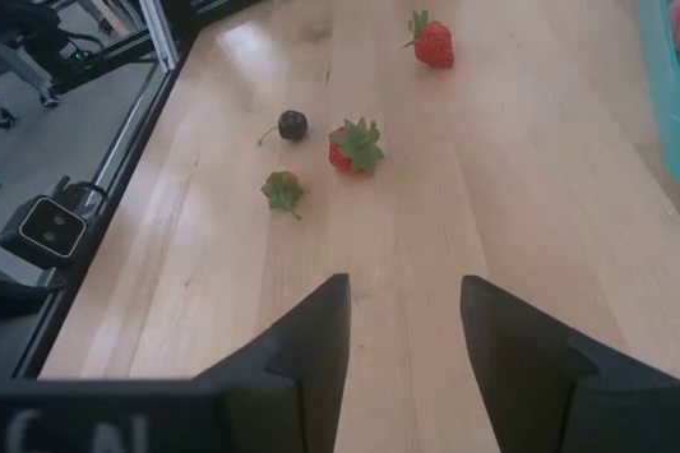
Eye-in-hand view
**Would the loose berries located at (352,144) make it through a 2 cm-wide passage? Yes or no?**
No.

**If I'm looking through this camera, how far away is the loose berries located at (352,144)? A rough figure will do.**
Around 28 cm.

